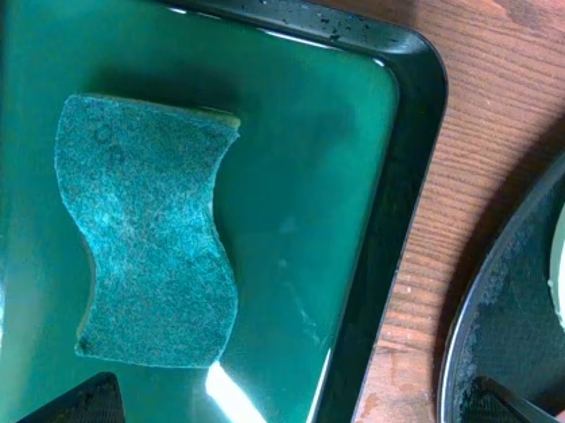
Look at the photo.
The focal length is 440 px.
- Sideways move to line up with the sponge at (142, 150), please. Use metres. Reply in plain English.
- The side offset from the fingertips to the sponge at (142, 150) works out to 0.06 metres to the left.
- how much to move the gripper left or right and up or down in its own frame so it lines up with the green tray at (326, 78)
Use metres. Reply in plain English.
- In the gripper frame, pointing the fingers straight at the green tray at (326, 78) calls for a shift of 0.02 metres to the right and 0.05 metres up.
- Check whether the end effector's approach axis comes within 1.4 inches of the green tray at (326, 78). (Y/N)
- N.
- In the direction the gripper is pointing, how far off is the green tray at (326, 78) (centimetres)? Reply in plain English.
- To be level with the green tray at (326, 78), the gripper must still advance 14 centimetres.
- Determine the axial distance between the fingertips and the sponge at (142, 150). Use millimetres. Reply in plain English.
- Looking down the gripper's axis, the fingertips are behind the sponge at (142, 150) by 98 millimetres.
